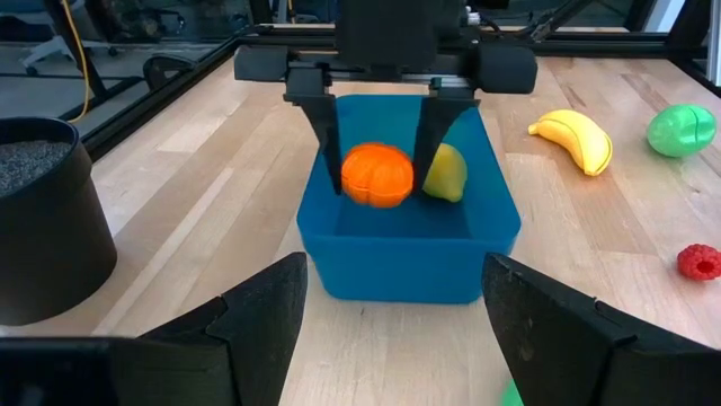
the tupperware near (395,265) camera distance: 0.207 metres
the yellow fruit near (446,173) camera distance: 0.295 metres
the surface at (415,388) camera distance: 0.199 metres
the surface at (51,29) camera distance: 3.301 metres
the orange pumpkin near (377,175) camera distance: 0.245 metres
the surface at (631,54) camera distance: 0.580 metres
